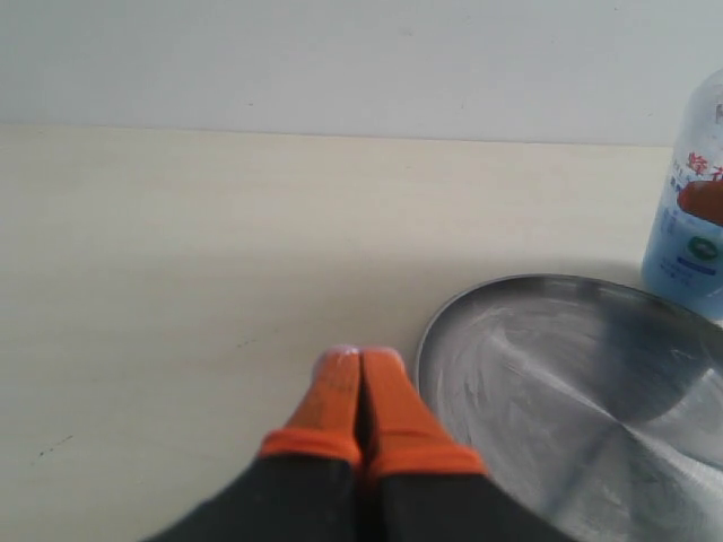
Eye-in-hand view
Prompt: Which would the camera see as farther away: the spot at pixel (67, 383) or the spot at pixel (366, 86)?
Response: spot at pixel (366, 86)

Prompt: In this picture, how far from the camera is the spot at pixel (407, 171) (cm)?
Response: 61.3

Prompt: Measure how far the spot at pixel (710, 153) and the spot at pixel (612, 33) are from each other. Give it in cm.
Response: 34.4

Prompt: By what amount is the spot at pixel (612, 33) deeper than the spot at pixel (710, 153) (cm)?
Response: 28.5

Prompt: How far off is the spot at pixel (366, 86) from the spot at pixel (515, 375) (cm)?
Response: 39.5

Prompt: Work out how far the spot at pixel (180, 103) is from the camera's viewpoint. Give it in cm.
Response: 63.1

